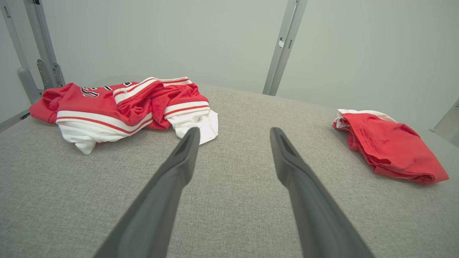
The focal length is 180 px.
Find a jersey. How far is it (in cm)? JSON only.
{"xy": [108, 104], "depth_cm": 25.5}
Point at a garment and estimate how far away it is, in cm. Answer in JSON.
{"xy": [391, 147], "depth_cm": 29.7}
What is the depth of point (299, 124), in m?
0.37
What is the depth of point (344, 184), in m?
0.25
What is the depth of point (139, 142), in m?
0.26
